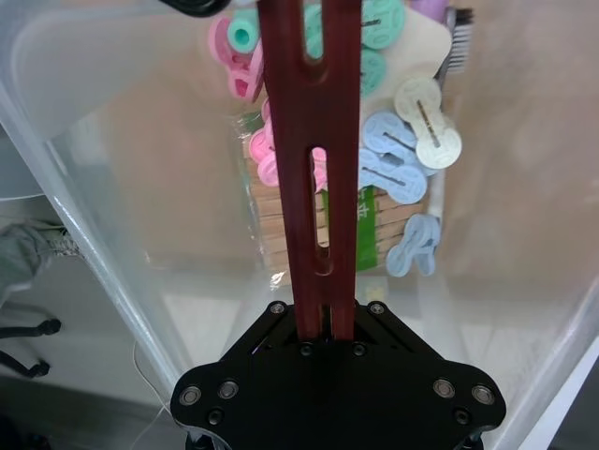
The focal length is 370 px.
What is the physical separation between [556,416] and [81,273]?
1.34 m

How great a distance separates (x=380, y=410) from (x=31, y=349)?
1913 mm

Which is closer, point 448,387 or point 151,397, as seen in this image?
point 448,387

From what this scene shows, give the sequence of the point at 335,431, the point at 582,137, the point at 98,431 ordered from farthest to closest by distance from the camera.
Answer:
the point at 98,431 > the point at 582,137 > the point at 335,431

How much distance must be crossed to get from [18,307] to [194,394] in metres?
1.71

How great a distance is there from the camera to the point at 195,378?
0.11 metres

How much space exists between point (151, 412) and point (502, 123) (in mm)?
1821

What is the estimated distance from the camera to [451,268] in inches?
15.22

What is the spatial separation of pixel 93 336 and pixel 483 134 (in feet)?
5.11

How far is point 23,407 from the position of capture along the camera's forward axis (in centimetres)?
181.2

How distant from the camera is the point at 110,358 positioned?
4.870ft

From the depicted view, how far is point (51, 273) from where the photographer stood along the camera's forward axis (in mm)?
1286

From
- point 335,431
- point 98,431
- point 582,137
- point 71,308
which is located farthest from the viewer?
point 98,431

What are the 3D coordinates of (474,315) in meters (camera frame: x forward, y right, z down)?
(0.397, 0.192, 0.097)

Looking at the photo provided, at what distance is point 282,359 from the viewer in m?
0.12

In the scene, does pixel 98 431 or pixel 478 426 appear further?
pixel 98 431

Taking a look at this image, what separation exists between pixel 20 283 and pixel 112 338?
1.566 feet

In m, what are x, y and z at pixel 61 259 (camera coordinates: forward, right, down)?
(1.240, -0.805, 0.112)

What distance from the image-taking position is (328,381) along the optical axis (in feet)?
0.37

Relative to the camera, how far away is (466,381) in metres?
0.11

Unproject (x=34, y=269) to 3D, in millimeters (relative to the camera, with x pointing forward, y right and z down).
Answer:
(1056, -765, 126)

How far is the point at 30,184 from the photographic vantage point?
1.286 ft

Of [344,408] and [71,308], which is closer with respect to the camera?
[344,408]
